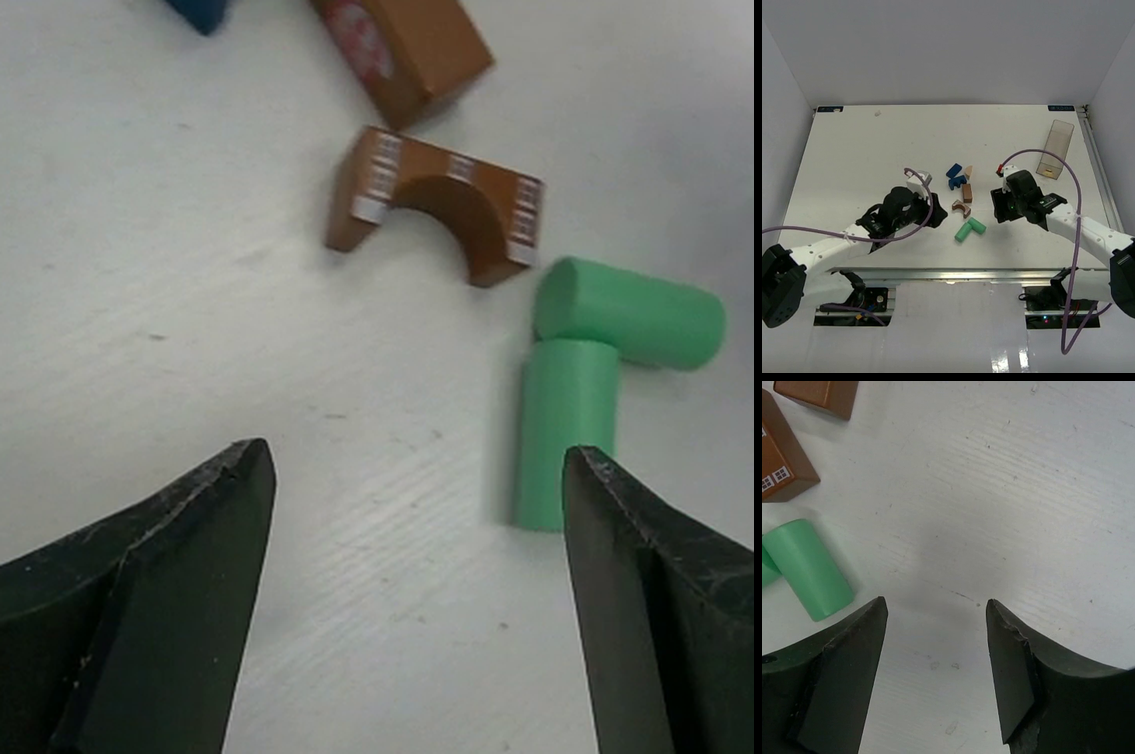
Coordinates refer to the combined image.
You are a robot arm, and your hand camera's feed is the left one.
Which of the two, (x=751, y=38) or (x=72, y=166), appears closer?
(x=72, y=166)

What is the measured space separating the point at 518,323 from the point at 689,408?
0.254ft

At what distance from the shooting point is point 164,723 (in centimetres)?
9.7

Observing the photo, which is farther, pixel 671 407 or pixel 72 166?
pixel 671 407

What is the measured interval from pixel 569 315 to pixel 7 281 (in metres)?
0.163

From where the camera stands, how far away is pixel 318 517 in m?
0.239

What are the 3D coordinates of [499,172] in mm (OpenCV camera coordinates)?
(37, -62, 238)

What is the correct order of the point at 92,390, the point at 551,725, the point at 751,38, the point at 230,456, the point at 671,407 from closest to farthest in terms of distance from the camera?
the point at 230,456 → the point at 92,390 → the point at 551,725 → the point at 671,407 → the point at 751,38

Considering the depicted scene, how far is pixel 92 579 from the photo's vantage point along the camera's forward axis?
0.280ft

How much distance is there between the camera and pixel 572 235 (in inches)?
10.98

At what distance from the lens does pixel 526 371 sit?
0.255 m

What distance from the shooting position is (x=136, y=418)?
226 millimetres

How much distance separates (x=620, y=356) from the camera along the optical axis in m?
0.261

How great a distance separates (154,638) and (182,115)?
0.186 m

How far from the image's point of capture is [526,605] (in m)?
0.257

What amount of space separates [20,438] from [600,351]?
170mm

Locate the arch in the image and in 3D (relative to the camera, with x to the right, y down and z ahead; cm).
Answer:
(435,202), at (1.9, -5.5, 25.0)

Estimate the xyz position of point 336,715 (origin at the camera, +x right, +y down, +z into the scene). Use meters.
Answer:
(-0.012, 0.100, 0.234)

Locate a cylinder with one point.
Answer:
(571,430)
